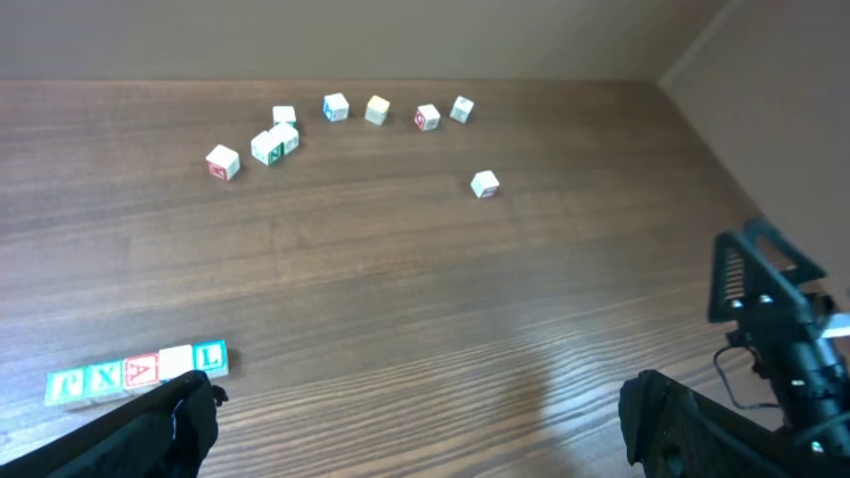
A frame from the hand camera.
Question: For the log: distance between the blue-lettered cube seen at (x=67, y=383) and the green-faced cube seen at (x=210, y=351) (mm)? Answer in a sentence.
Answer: From the blue-lettered cube seen at (x=67, y=383) to the green-faced cube seen at (x=210, y=351) it is 124 mm.

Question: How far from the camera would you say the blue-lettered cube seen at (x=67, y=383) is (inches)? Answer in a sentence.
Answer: The z-distance from the camera to the blue-lettered cube seen at (x=67, y=383) is 15.8 in.

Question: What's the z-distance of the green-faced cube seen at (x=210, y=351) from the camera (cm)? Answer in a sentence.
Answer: The distance between the lens and the green-faced cube seen at (x=210, y=351) is 44.5 cm.

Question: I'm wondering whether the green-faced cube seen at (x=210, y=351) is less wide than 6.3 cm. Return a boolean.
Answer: true

